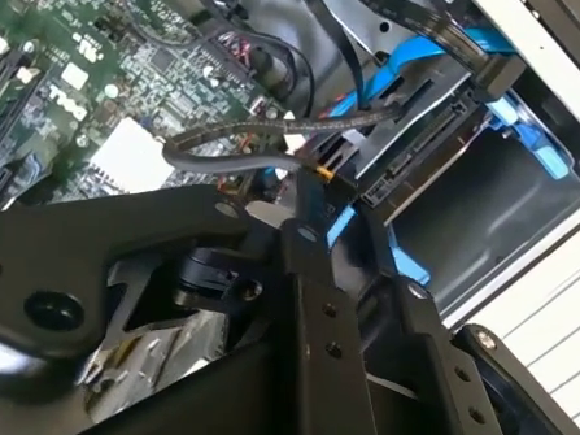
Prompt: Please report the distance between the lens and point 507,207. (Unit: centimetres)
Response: 24.2 cm

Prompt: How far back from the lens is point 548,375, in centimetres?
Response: 41.5 cm

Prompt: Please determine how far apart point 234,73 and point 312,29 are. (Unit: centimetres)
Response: 5.6 cm

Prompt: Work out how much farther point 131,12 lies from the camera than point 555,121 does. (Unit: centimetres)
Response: 11.9 cm

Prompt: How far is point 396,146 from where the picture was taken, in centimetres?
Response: 21.7 cm

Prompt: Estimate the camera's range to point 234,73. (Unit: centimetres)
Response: 32.6 cm

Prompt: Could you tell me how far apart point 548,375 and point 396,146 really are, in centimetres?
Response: 30.8 cm

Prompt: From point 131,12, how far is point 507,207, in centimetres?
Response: 24.0 cm

